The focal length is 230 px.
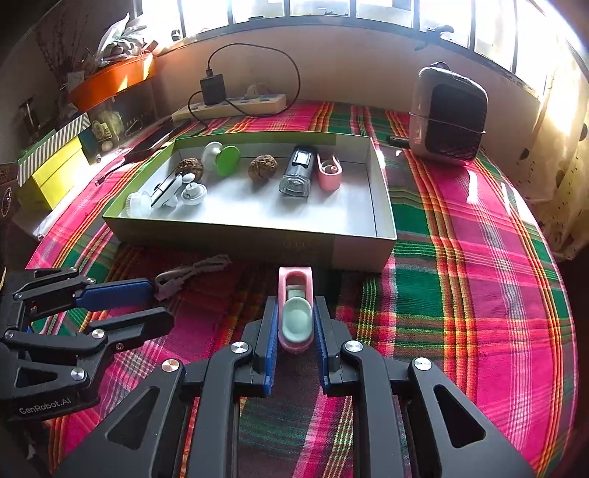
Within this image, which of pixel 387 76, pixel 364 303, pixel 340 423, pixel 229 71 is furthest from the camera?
pixel 229 71

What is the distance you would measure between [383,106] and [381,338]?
0.501 metres

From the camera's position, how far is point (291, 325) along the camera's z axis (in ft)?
0.337

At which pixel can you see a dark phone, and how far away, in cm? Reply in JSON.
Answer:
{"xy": [158, 142], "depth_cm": 30.9}

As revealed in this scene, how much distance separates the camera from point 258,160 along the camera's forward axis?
0.665 ft

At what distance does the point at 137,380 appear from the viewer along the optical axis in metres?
0.102

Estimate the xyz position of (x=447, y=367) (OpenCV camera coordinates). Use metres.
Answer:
(0.096, 0.075, 0.100)

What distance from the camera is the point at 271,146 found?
0.237 metres

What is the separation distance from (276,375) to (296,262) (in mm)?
74

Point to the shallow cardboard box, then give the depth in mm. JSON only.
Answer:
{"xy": [257, 236], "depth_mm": 137}

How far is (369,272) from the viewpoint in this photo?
14.9cm

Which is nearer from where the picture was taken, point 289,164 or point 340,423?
point 340,423

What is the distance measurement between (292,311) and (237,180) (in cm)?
16.5

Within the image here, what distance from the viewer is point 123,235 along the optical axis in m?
0.167

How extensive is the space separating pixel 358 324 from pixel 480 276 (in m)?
0.118

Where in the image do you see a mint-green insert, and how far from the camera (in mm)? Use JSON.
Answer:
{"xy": [296, 320], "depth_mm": 103}

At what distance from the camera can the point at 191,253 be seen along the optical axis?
165mm

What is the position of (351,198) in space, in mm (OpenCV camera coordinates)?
(53, -44, 198)

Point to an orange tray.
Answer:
(110, 82)

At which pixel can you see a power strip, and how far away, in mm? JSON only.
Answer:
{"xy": [235, 104], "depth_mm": 371}

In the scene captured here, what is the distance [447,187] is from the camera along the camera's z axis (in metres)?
0.215

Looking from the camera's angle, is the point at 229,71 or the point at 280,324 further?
the point at 229,71
